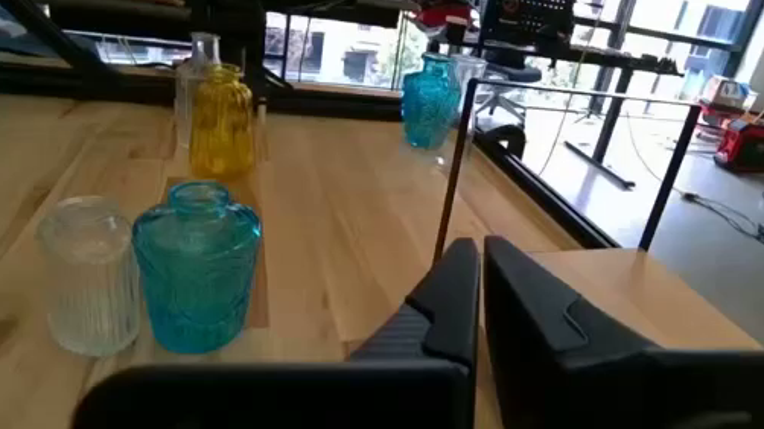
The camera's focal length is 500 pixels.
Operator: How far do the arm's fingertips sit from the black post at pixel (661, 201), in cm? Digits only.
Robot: 36.8
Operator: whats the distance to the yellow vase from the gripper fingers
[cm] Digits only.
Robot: 44.8
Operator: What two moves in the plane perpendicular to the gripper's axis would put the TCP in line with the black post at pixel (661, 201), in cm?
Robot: 18.6 to the right, 11.6 down
